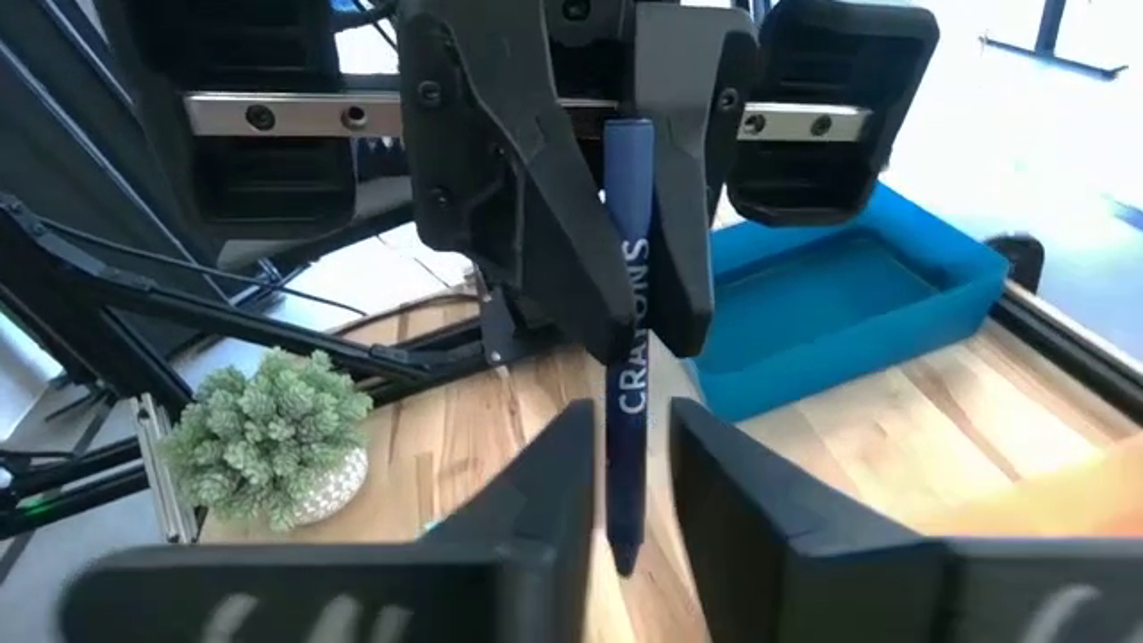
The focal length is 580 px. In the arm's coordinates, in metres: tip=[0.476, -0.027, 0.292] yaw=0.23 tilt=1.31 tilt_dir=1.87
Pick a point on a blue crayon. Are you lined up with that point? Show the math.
Blue crayon: pixel (629, 358)
Spot straight below the gripper: (640, 422)
Error right in the picture ≈ 0.001 m
Error up in the picture ≈ -0.001 m
Picture right, in the arm's axes = (cos(yaw), sin(yaw)) = (cos(0.23), sin(0.23)) = (0.974, 0.228)
Picture up, in the arm's axes = (-sin(yaw), cos(yaw)) = (-0.228, 0.974)
Move = error right × picture right + error up × picture up = 0.001 × (0.974, 0.228) + (-0.001) × (-0.228, 0.974) = (0.001, -0.001) m
Target = tip + move = (0.476, -0.027) + (0.001, -0.001) = (0.477, -0.028) m
Length of the move = √(0.001² + (-0.001)²) = 0.001 m
Lined up (within 0.02 m)? 0.001 < 0.02, so yes
